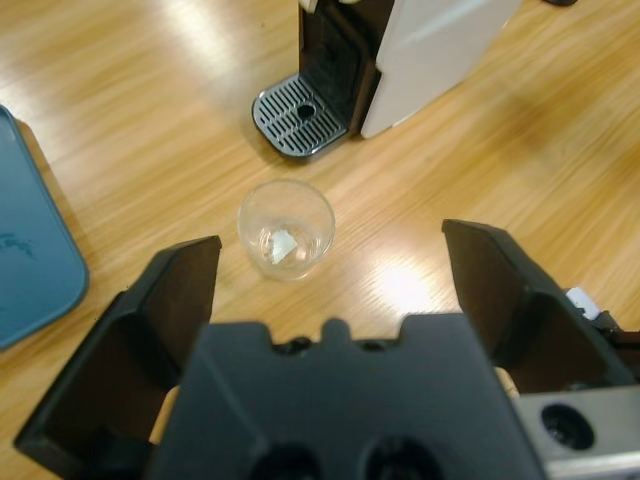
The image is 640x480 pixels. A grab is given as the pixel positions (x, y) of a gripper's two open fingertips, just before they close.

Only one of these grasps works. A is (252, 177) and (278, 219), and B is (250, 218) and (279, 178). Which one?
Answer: A

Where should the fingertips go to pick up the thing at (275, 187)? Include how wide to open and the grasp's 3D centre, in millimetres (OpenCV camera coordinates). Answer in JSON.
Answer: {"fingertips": [[283, 176], [285, 211]], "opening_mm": 33, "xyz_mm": [-37, -57, 257]}

